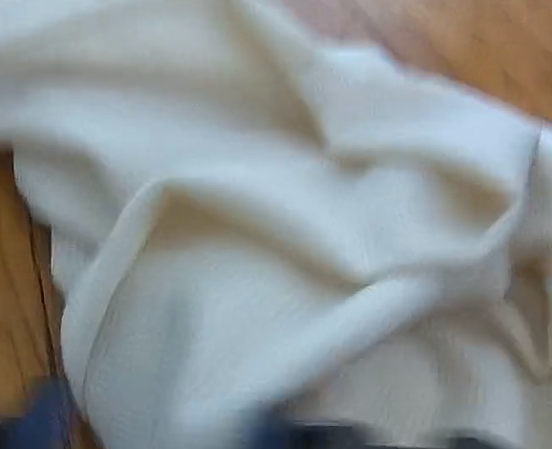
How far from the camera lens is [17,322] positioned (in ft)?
0.654

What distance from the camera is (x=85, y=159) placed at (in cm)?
21.3

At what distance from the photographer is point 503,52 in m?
0.587

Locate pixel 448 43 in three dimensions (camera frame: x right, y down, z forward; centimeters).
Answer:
(16.0, -16.2, 53.8)

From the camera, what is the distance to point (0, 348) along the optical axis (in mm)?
190

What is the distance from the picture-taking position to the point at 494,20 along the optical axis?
650 mm

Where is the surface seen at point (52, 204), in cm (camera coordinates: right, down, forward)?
(-7.9, -0.8, 21.3)

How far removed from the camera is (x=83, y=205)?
210mm

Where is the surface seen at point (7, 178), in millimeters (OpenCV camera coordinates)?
(-108, -20, 238)

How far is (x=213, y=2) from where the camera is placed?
25.2 centimetres

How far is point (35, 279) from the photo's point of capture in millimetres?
213

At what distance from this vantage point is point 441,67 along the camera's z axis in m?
0.490
